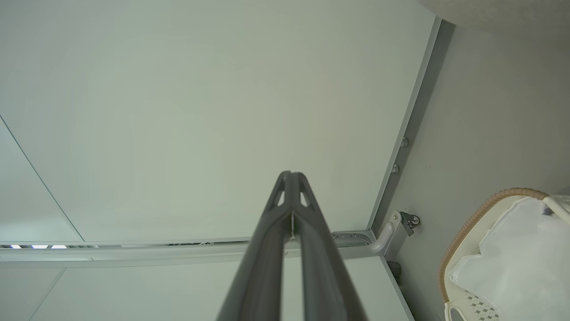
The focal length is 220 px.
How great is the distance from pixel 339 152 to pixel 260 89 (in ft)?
1.043

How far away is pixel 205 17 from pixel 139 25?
0.500ft

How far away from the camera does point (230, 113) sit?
2.002 ft

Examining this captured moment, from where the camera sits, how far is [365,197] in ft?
2.687

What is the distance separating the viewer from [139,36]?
493 mm

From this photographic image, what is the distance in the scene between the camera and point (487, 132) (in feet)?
1.548

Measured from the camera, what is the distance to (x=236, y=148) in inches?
26.32

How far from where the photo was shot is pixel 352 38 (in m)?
0.532

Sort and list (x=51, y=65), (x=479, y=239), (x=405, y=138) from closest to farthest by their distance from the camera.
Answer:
(x=479, y=239)
(x=51, y=65)
(x=405, y=138)

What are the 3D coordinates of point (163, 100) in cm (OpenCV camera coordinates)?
(-32.1, -15.6, 57.2)

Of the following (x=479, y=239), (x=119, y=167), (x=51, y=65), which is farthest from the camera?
(x=119, y=167)

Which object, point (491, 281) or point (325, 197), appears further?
point (325, 197)

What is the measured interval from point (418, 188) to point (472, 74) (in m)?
0.361

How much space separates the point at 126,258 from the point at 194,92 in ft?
2.084

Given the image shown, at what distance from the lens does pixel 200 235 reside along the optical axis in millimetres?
853

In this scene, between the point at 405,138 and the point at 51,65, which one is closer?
the point at 51,65

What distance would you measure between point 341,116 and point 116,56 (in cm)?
59.7

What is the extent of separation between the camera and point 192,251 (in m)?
0.782

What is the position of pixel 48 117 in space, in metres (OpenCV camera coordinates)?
(-0.639, -0.115, 0.558)

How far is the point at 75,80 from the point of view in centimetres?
52.1

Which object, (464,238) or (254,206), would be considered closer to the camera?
(464,238)

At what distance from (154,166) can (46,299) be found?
519mm

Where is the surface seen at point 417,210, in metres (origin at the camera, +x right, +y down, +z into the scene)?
(0.437, 0.167, 0.713)
